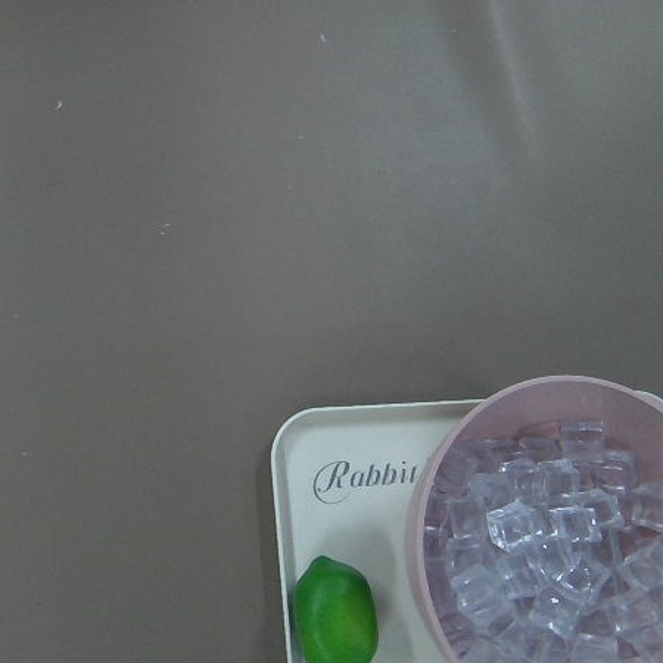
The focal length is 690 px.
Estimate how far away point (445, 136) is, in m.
0.545
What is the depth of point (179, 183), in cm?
50.0
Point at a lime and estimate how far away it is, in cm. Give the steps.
Pixel: (332, 603)
Opposite edges: (297, 631), (375, 614)
Size in the image = sqrt((375 - 297)^2 + (631 - 614)^2) = 80 px
Physical size: about 4.6 cm
Depth = focal length * physical size / size in the image = 690 * 4.6 / 80 = 39.7 cm
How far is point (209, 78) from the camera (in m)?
0.526
